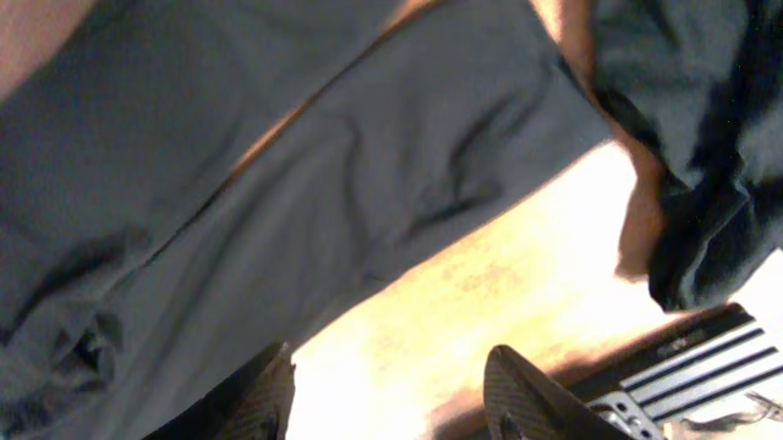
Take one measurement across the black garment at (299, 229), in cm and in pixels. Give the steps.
Real span ≈ 13.9 cm
Endpoints: (254, 161), (350, 306)
Apparent span = sqrt((350 - 254)^2 + (306 - 161)^2) = 174 px
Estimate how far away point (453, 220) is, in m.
0.289
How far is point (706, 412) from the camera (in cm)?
30.9
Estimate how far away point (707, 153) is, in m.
0.217
